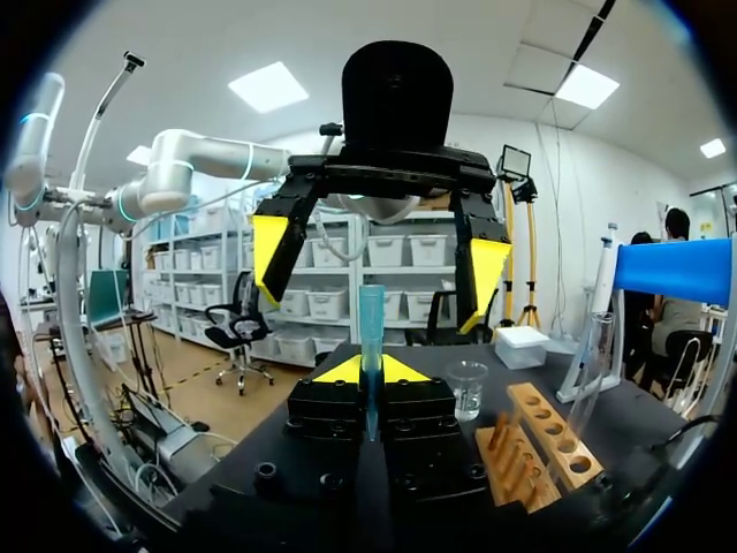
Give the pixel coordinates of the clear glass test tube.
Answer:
(371, 324)

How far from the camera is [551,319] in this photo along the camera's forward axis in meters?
2.00

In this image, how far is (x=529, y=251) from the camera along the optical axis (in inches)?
80.78

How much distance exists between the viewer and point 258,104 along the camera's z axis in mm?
1803

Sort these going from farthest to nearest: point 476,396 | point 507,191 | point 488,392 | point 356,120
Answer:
1. point 507,191
2. point 488,392
3. point 476,396
4. point 356,120

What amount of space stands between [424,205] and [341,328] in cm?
133.1

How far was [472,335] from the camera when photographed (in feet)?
4.91

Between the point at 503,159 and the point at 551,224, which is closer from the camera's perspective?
the point at 503,159

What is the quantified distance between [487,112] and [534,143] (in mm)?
638

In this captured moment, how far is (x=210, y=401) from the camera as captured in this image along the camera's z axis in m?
1.32

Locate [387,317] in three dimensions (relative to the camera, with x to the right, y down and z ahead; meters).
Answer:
(0.110, 0.372, 1.858)

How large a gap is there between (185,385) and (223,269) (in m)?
1.22

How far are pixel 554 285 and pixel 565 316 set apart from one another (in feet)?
1.30

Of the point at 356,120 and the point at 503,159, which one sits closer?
the point at 356,120

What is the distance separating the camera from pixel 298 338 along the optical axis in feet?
6.67

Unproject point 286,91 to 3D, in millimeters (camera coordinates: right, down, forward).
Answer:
(-810, -1652, 1711)

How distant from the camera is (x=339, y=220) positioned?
6.376 ft

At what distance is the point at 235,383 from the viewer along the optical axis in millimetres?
1678
